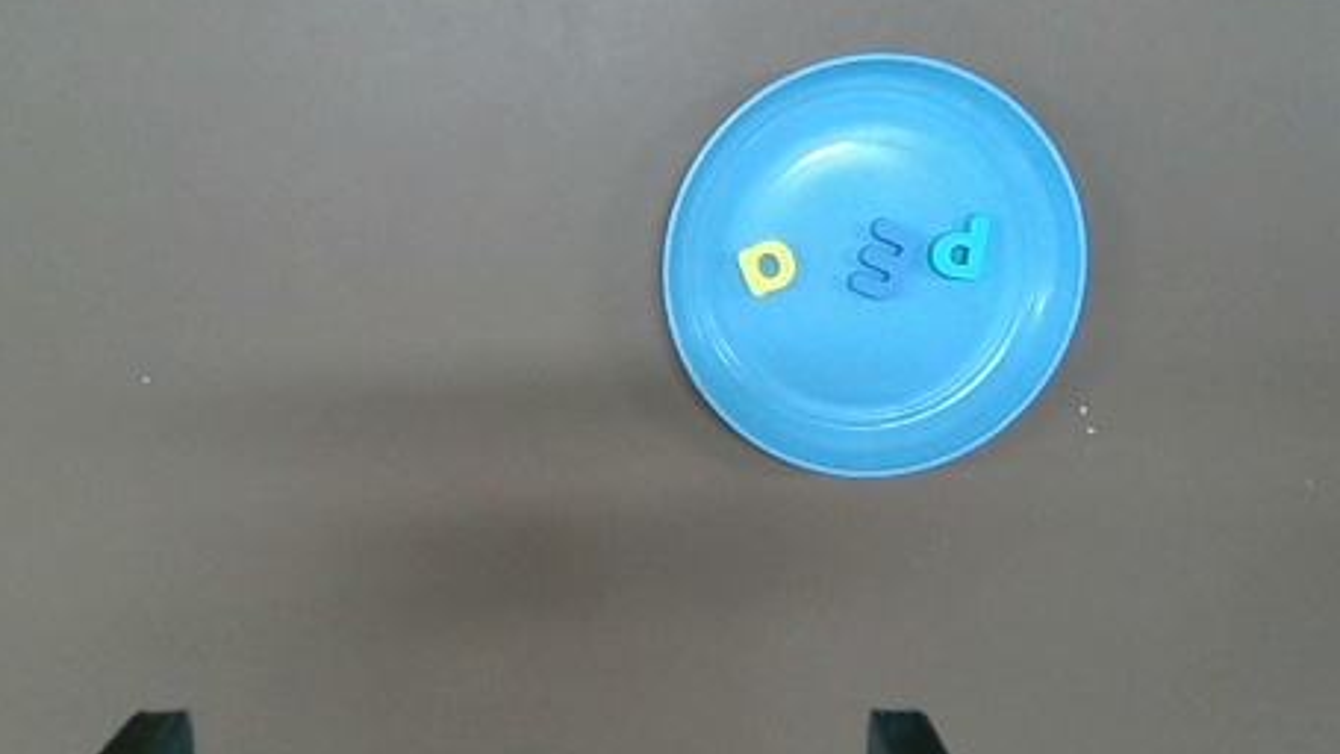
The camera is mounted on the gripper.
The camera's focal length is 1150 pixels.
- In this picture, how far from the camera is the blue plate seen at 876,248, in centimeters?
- 54.2 cm
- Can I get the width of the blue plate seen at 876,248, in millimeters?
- 197 mm
